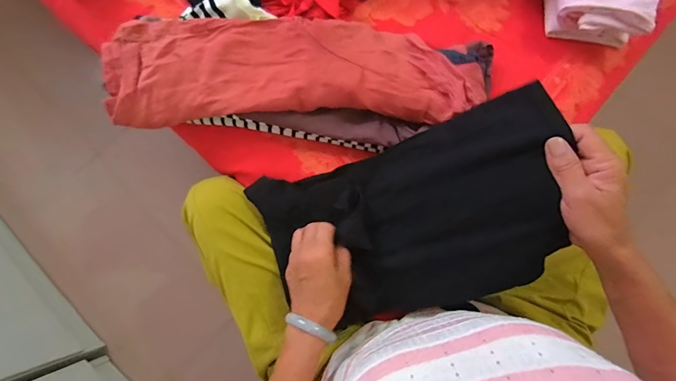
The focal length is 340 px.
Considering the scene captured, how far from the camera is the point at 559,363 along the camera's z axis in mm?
249

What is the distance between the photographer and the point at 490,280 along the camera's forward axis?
42.4 centimetres

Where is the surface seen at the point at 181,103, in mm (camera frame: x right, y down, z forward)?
(-213, -118, 466)

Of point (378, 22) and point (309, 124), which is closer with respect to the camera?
point (309, 124)

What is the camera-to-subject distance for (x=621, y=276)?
1.078ft

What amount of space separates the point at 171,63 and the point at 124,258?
66.7cm

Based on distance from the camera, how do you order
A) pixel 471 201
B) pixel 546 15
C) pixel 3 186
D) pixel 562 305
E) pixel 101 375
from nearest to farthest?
pixel 471 201, pixel 562 305, pixel 546 15, pixel 101 375, pixel 3 186

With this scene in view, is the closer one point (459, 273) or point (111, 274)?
point (459, 273)

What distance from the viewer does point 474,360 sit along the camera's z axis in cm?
26.3

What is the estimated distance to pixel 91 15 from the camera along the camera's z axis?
0.569m

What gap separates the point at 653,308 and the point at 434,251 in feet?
0.708

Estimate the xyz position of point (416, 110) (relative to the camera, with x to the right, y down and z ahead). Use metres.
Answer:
(0.104, -0.107, 0.458)

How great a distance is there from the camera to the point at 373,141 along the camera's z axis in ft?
1.590

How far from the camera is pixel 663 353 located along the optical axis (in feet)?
1.079

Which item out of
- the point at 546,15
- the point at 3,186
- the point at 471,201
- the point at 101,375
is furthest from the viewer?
the point at 3,186

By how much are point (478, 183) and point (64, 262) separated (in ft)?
3.258

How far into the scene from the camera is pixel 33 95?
3.332ft

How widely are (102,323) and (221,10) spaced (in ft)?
2.717

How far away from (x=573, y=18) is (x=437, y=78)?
250 mm

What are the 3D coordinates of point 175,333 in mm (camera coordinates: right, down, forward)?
(-442, 388, 933)

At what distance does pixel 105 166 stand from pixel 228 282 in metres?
0.751

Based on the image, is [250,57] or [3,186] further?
[3,186]

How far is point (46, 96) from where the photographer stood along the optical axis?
1.023 m
